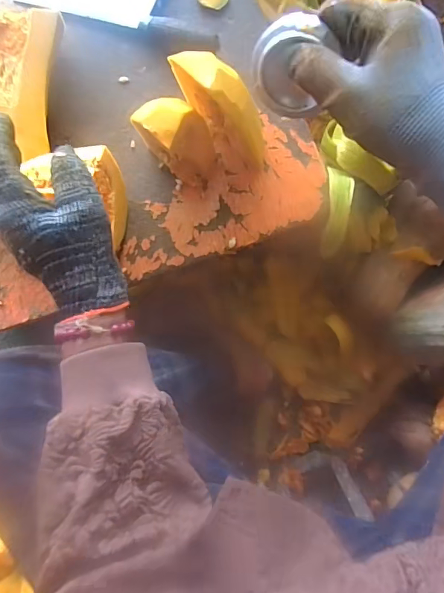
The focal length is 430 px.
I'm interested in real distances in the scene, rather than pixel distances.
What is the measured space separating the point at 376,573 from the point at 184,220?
36.8 cm

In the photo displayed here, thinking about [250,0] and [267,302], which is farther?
[267,302]

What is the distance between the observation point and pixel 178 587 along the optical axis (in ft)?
0.93

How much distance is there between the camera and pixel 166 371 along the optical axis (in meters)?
0.48

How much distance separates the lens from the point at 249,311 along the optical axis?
0.77m

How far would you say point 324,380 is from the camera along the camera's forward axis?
758 mm

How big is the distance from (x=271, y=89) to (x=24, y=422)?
0.31 m

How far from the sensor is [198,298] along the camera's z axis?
0.79m

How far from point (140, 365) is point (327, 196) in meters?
0.29

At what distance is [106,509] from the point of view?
0.928 ft

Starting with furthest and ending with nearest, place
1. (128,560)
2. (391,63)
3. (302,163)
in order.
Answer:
1. (302,163)
2. (128,560)
3. (391,63)

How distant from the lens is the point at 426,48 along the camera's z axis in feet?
0.76

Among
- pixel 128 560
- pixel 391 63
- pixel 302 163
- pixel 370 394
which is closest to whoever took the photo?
pixel 391 63

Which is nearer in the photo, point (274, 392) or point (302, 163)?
point (302, 163)

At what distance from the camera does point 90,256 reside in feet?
1.00

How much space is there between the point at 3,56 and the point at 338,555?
0.57m

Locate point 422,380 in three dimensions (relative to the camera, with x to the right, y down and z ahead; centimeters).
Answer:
(32.6, 13.5, 71.7)

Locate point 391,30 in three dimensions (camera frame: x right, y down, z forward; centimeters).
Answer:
(9.3, -14.5, 23.0)

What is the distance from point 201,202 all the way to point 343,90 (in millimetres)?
269

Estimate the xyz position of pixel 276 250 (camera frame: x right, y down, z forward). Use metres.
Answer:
(0.096, -0.082, 0.762)

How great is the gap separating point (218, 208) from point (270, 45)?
23.4cm

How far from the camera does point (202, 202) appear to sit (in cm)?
49.6

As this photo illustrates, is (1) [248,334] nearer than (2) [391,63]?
No
